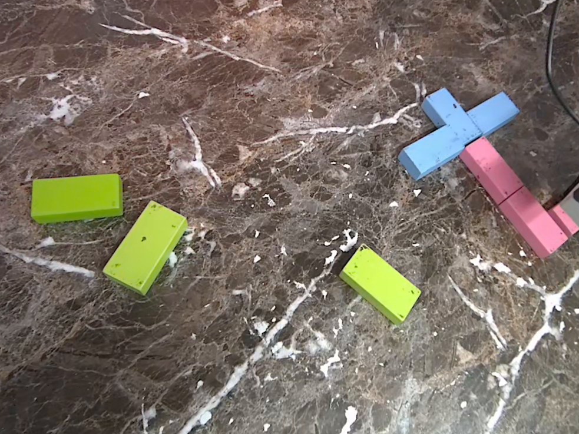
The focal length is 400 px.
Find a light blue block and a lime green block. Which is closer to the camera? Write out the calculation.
Light blue block: at (494, 112), depth ≈ 41.6 cm
Lime green block: at (368, 274), depth ≈ 31.5 cm
Compare the depths: 31.5 < 41.6
Closer: lime green block
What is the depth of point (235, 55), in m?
0.39
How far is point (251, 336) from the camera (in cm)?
29.5
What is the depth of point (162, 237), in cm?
29.6
